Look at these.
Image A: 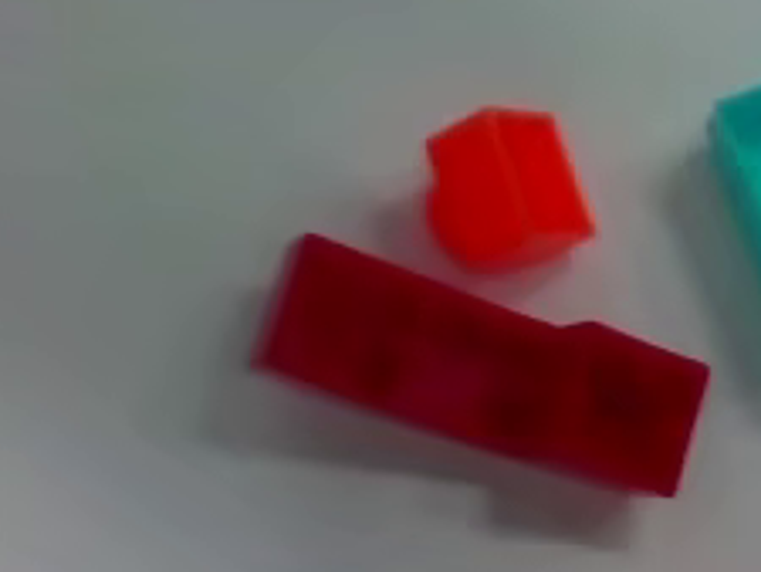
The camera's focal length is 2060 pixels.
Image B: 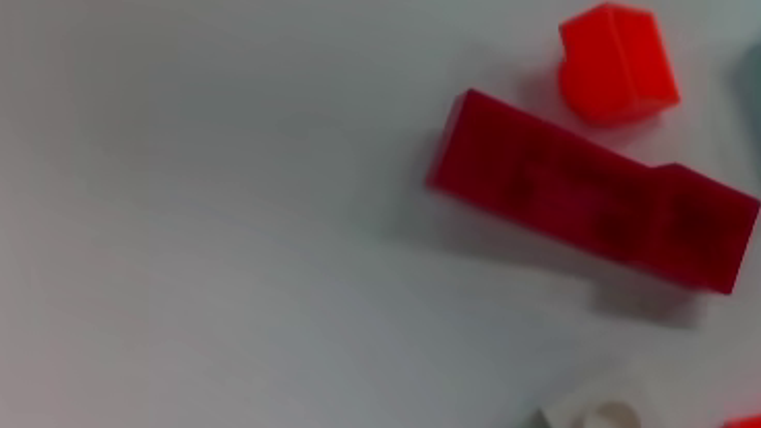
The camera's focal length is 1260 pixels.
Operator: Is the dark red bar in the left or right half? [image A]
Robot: right
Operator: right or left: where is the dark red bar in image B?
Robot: right
